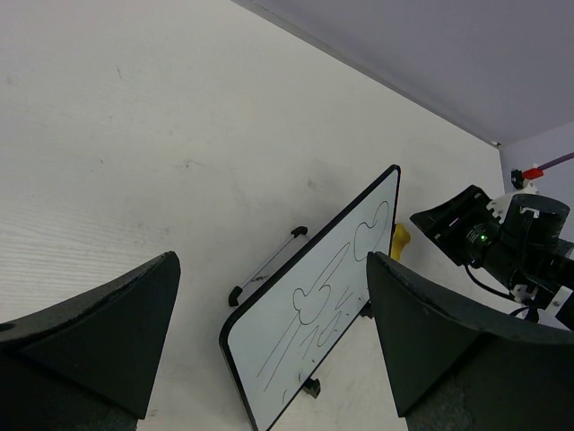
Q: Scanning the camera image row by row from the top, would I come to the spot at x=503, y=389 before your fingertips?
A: No.
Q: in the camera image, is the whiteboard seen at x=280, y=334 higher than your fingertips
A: No.
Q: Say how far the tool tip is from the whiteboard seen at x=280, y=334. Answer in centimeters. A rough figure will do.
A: The whiteboard seen at x=280, y=334 is 21 cm away.
